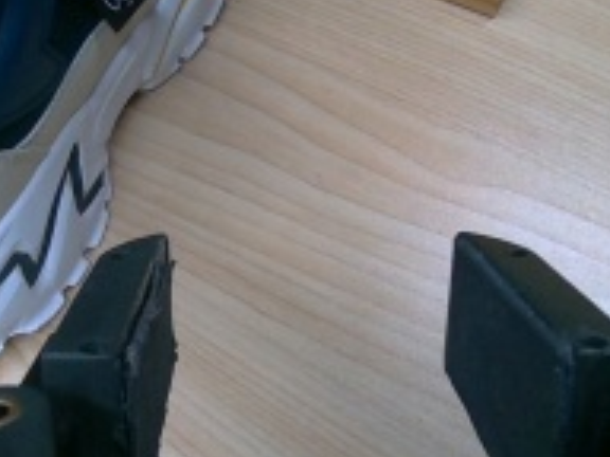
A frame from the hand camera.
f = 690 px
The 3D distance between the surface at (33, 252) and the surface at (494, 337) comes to 14.4 cm.
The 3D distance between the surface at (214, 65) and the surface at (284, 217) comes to 6.5 cm.
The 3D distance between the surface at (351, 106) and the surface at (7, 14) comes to 11.6 cm.
